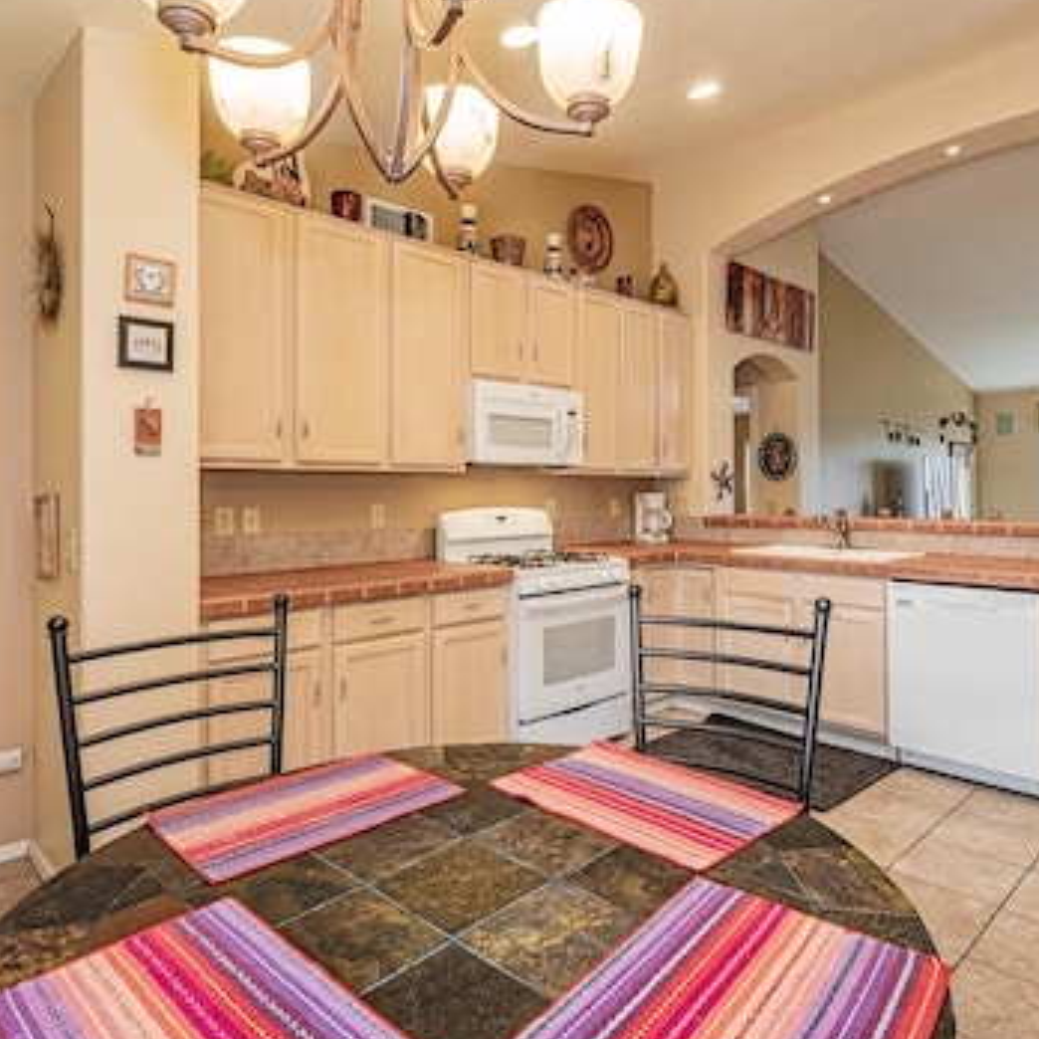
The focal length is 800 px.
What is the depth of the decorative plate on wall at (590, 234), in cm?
455.9
